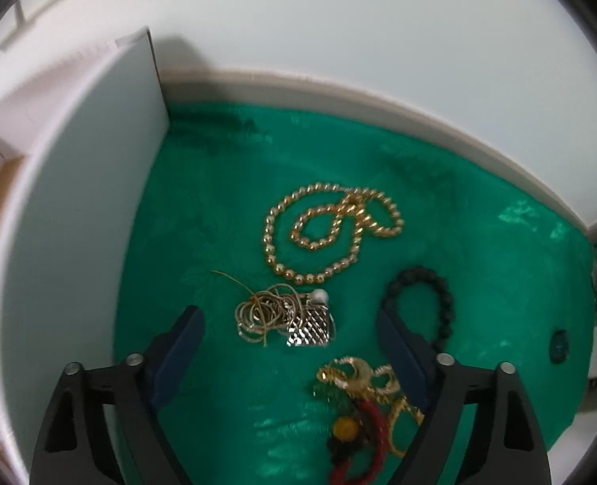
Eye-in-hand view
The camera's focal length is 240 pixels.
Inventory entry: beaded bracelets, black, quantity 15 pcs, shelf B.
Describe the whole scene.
A shiny green surface is bordered by pale walls, one of them curved. On it lie a gold beaded strand, a tangle of thin cord beside a silvery textured piece, a ring of black beads, and a cluster of gold, red and yellow items. Two dark gripper fingers reach in from the bottom edge.
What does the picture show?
A two-fingered gripper is held over a green surface with beaded strands and other jewelry-like items on it.
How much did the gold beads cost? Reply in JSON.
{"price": null, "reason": "The photo doesn't show what they cost."}
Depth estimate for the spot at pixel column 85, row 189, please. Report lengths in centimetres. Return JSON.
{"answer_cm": 8.7}
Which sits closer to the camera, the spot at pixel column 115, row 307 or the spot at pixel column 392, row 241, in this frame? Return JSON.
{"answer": "spot at pixel column 115, row 307"}
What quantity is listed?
The listed quantity is 15 pcs.
